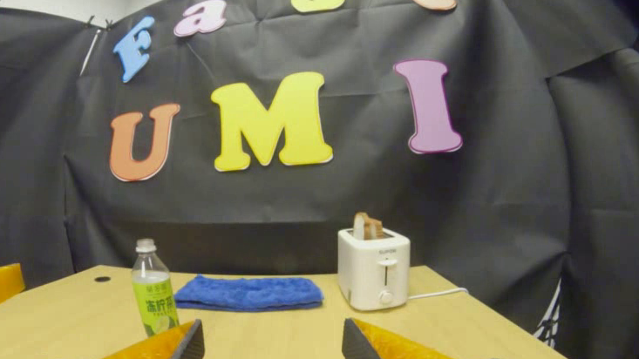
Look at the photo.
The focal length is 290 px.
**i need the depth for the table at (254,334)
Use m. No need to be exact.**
About 0.43 metres from the camera.

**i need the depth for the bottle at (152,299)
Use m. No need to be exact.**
About 0.31 metres from the camera.

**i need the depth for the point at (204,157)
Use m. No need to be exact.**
About 0.80 metres from the camera.

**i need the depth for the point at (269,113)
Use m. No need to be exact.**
About 0.81 metres from the camera.

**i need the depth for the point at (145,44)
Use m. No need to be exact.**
About 0.93 metres from the camera.

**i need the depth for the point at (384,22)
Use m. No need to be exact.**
About 0.81 metres from the camera.

